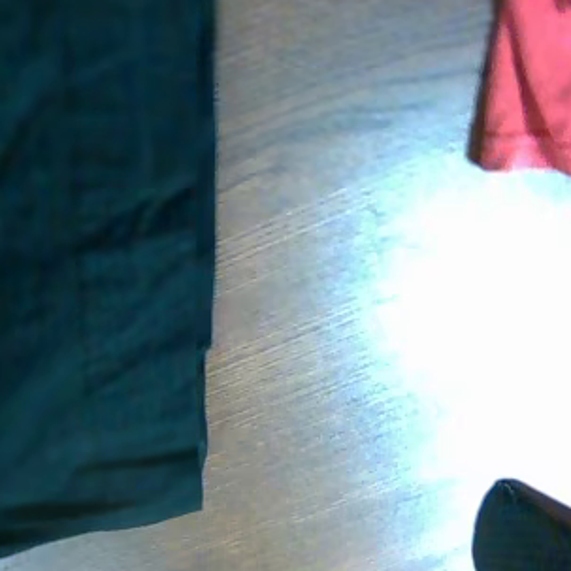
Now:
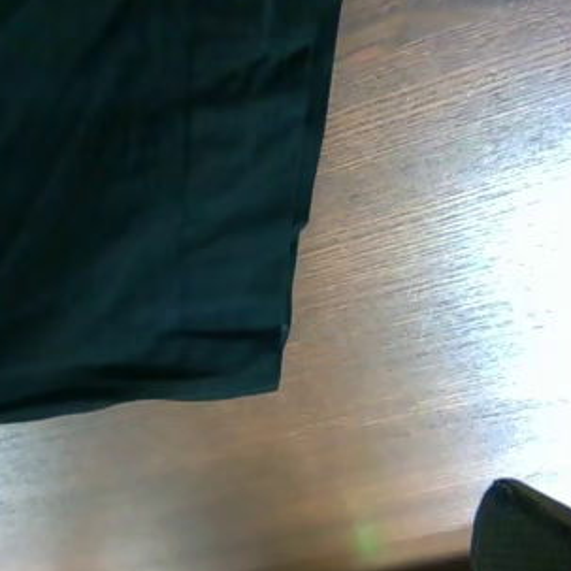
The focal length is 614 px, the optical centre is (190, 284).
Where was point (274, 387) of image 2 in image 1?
[200, 502]
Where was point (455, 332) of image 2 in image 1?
[367, 426]
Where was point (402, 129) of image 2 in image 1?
[290, 250]
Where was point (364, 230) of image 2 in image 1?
[268, 345]
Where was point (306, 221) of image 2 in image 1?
[210, 342]
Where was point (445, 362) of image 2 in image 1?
[362, 455]
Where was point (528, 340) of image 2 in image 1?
[436, 425]
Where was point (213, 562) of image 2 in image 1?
out of view
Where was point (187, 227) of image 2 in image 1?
[92, 361]
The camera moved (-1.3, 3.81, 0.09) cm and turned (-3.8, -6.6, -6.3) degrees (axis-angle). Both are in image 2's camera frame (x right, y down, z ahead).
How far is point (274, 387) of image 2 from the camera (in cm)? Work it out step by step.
In image 1: (200, 502)
Lens distortion: small
Corrected for the turn = (200, 502) rotated by (3.8, 6.6, 6.3) degrees = (249, 462)
Parallax in y = 462 − 387 = 75 px
Pixels from centre = 462 − 284 = 178 px
Depth = (focal length × move down − pixels from centre × move ahead) / parallax = (614 × 3.81 − 178 × 0.09) / 75 = (2339.34 − 16.02) / 75 = 2323.32 / 75 = 31.0 cm
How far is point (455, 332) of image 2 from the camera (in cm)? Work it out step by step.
In image 1: (367, 426)
Lens distortion: small
Corrected for the turn = (367, 426) rotated by (3.8, 6.6, 6.3) degrees = (428, 411)
Parallax in y = 411 − 332 = 79 px
Pixels from centre = 411 − 284 = 127 px
Depth = (focal length × move down − pixels from centre × move ahead) / parallax = (614 × 3.81 − 127 × 0.09) / 79 = (2339.34 − 11.43) / 79 = 2327.91 / 79 = 29.5 cm
